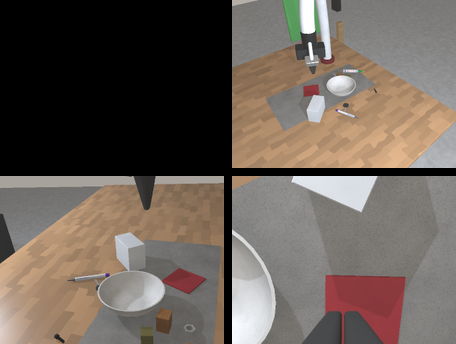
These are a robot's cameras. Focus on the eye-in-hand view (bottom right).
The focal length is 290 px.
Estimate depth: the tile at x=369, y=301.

11.6 inches

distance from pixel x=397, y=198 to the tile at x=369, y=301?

4.1 inches

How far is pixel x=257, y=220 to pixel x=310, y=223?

1.9 inches

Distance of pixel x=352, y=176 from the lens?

7.4 inches

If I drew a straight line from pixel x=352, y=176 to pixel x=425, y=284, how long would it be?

6.0 inches

